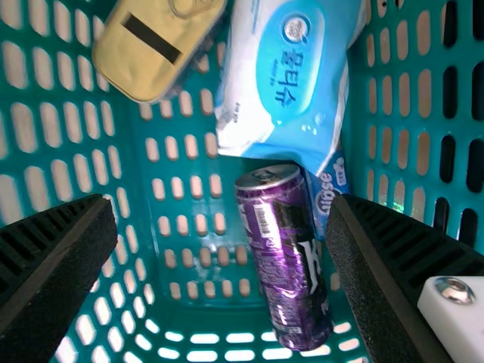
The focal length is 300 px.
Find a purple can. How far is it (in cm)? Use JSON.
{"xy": [283, 257], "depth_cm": 22.3}
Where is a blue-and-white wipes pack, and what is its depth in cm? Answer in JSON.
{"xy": [291, 76], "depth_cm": 19.9}
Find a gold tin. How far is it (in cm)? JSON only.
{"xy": [158, 45], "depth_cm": 19.2}
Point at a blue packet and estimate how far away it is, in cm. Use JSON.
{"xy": [328, 188], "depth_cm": 24.2}
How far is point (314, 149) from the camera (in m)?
0.215
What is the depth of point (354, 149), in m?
0.246
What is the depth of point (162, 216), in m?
0.277
